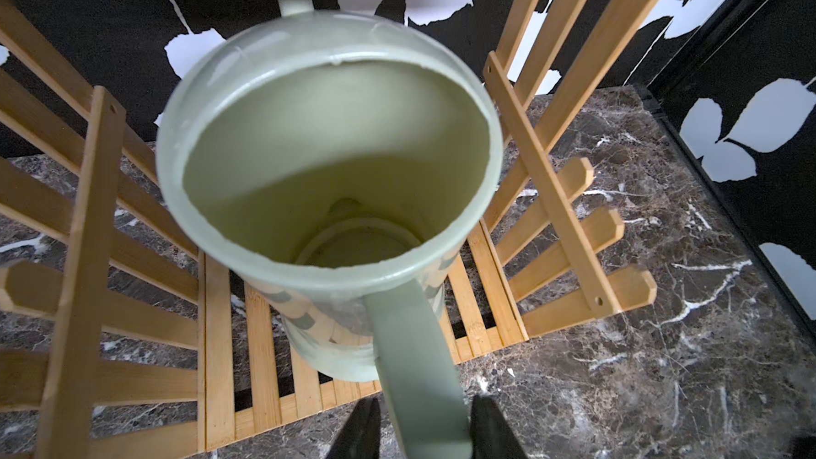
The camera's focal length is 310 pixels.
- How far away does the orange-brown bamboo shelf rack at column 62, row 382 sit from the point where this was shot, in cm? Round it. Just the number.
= 14
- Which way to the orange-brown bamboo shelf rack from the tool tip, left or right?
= left
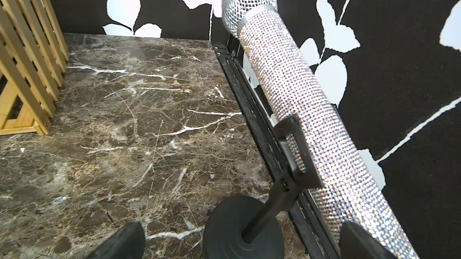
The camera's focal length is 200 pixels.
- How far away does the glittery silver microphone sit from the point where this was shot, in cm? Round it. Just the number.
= 12
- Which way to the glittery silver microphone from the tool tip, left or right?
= right
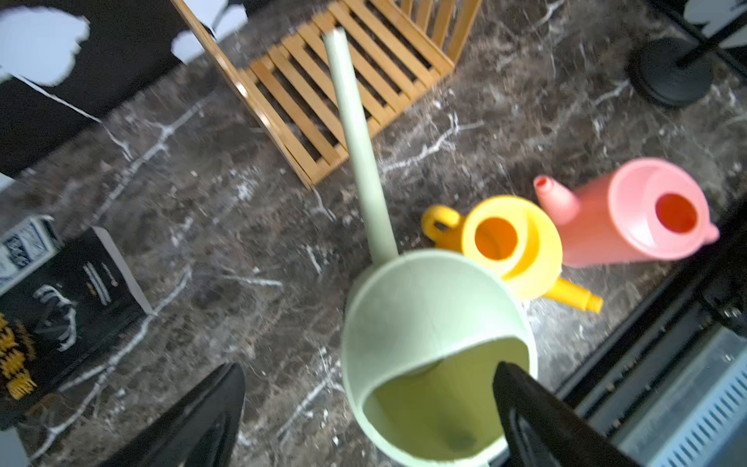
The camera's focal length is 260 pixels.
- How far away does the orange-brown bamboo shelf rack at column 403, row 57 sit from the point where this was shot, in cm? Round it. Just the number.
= 41
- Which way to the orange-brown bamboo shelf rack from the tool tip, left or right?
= right
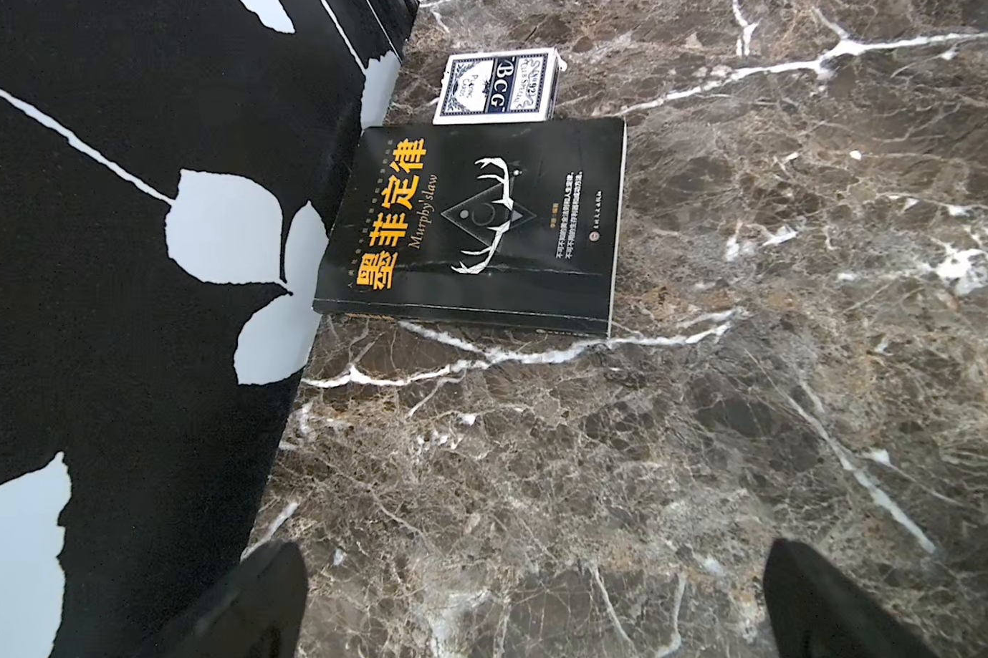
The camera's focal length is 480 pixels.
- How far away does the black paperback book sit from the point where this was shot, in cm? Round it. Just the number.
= 34
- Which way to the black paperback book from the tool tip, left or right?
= left
